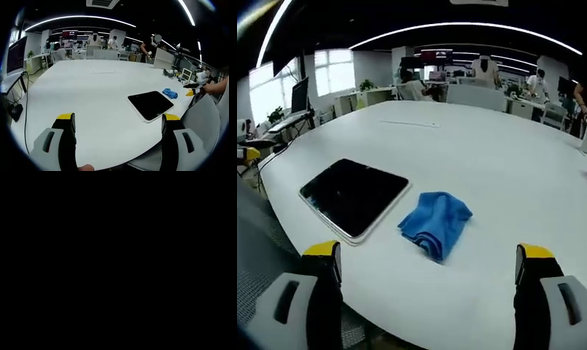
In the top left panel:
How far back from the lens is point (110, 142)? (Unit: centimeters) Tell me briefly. Measured from the camera, point (110, 142) is 17 centimeters away.
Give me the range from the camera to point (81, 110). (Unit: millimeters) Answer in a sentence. From the viewpoint of this photo, point (81, 110) is 259 millimeters away.
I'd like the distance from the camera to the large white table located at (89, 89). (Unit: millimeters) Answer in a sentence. Seen from the camera, the large white table located at (89, 89) lies at a depth of 404 millimeters.
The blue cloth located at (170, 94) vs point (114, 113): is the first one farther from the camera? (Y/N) Y.
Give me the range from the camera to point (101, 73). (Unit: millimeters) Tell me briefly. The distance between the lens and point (101, 73) is 656 millimeters.
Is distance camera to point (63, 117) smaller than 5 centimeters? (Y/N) N.
